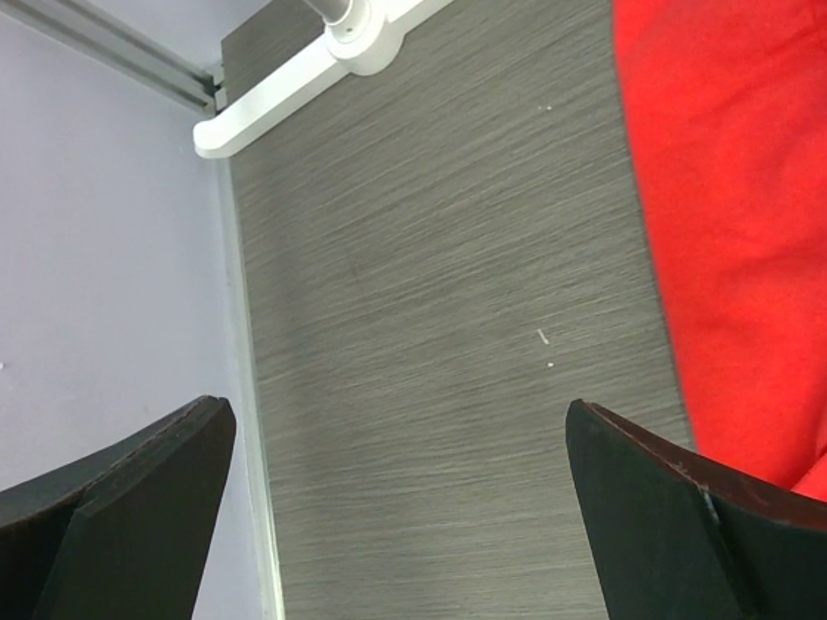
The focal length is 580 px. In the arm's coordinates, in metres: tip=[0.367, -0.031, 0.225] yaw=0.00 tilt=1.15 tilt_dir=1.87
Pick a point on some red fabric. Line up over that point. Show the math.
Red fabric: pixel (753, 81)
Spot straight below the gripper: (604, 431)
Offset right in the image ≈ 0.090 m
Offset up in the image ≈ 0.178 m
Image right, in the arm's axes = (cos(yaw), sin(yaw)) = (cos(0.00), sin(0.00)) = (1.000, 0.000)
Image up, in the arm's axes = (-sin(yaw), cos(yaw)) = (0.000, 1.000)
Move = offset right × image right + offset up × image up = 0.090 × (1.000, 0.000) + 0.178 × (0.000, 1.000) = (0.090, 0.178) m
Goal = tip + move = (0.367, -0.031) + (0.090, 0.178) = (0.457, 0.147) m
Length of the move = √(0.090² + 0.178²) = 0.199 m
Lined up already (within 0.02 m)? 0.199 ≥ 0.02, so no
